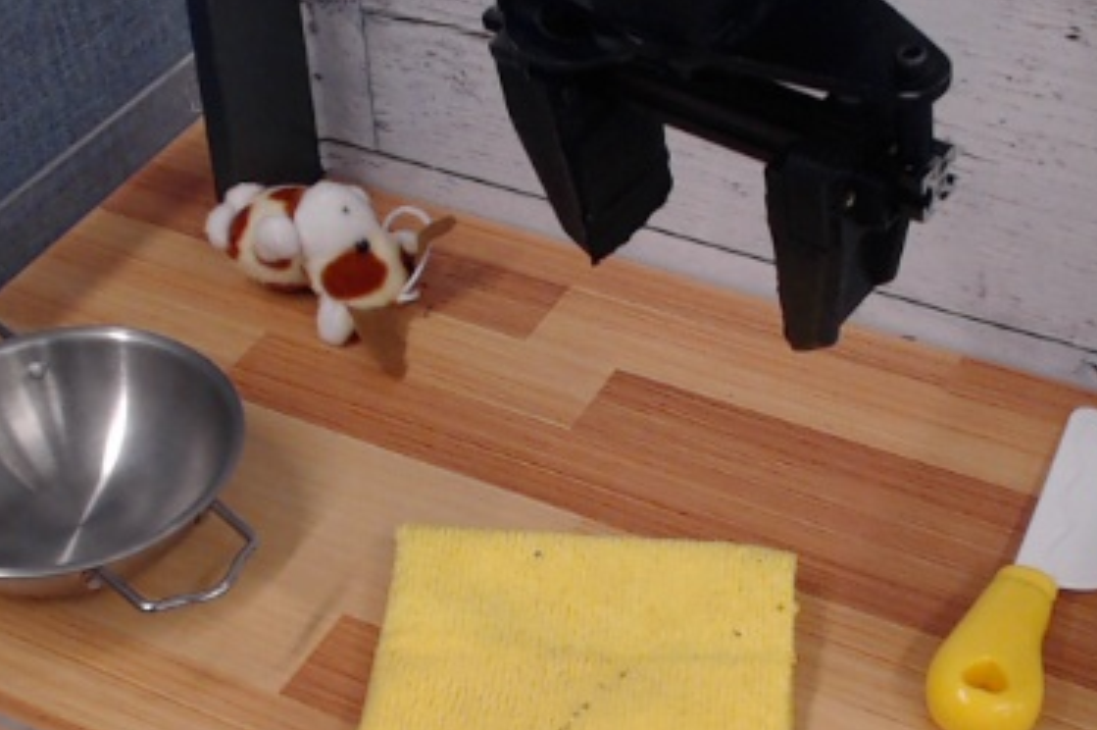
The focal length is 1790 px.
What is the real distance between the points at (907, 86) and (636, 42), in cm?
4.9
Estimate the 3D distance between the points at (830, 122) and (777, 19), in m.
0.020
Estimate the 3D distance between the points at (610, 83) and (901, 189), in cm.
6.5
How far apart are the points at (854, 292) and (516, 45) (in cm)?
7.9
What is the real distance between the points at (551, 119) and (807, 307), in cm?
6.1
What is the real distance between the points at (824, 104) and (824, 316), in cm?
4.2
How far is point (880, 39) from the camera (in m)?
0.294
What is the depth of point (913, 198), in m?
0.302
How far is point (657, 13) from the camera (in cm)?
30.2
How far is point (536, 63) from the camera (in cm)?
33.5
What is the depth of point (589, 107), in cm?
34.7
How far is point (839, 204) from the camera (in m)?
0.304
